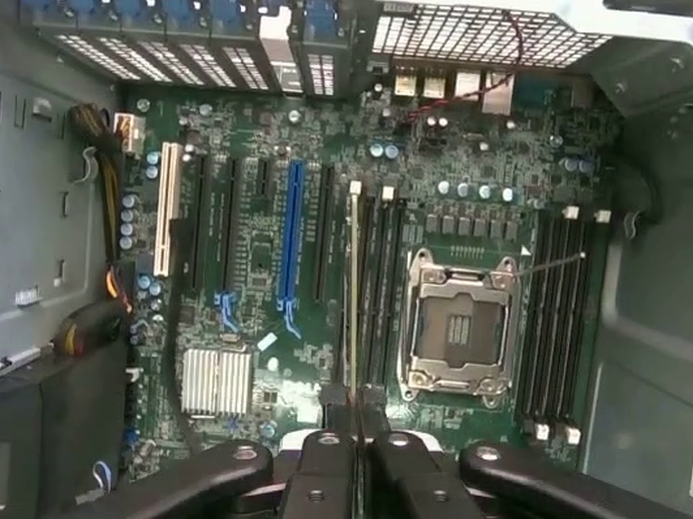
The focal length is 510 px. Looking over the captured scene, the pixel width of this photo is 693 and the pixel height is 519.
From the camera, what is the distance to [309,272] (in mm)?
342

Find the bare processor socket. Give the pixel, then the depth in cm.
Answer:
(457, 325), 34.4 cm

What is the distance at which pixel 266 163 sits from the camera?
32.6 centimetres

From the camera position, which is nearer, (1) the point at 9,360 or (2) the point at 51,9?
(2) the point at 51,9

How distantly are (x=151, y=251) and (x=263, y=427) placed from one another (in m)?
0.141

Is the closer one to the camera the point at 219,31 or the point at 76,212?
the point at 219,31

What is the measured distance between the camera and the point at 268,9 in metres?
0.222

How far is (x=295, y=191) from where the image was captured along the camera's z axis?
0.330 metres

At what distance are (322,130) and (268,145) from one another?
0.036 meters

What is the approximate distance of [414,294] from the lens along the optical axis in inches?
13.48

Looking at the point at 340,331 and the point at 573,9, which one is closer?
the point at 573,9

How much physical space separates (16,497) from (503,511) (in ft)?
0.744

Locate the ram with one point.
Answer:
(353, 299)

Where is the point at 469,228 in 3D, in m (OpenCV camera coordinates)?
(0.080, -0.021, 0.338)

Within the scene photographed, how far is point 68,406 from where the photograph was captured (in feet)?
0.828

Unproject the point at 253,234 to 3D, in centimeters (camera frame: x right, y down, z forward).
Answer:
(-6.2, -1.7, 33.9)

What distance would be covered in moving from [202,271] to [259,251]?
4.0cm

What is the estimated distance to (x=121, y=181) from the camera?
0.330 metres

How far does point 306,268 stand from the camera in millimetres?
341
